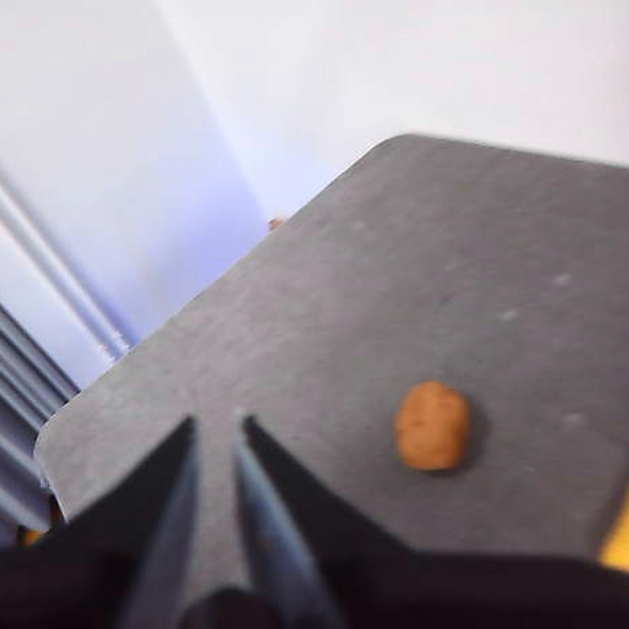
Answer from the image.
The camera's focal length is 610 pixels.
**Test: the potato at <433, 422> width greater than 3 centimeters? Write 1 for yes and 0 for no.**
1

**If I'm looking through this camera, how far away is the potato at <433, 422>? Answer in cm. Just the number.**
54.9

